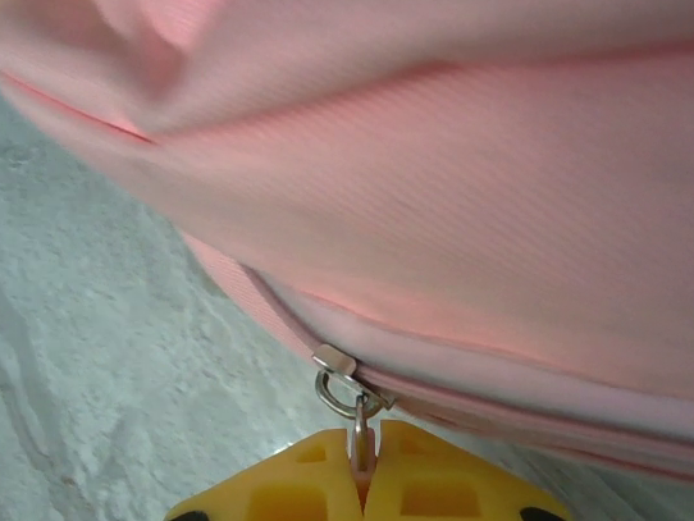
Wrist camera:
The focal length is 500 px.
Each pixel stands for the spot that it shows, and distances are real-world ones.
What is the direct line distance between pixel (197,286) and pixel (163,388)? Approximately 3.8cm.
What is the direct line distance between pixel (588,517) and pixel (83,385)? Approximately 17.7cm.
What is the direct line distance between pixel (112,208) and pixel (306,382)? Approximately 11.4cm.
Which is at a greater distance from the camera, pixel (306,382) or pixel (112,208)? The more distant is pixel (112,208).
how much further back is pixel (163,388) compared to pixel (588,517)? It's 5.9cm deeper.
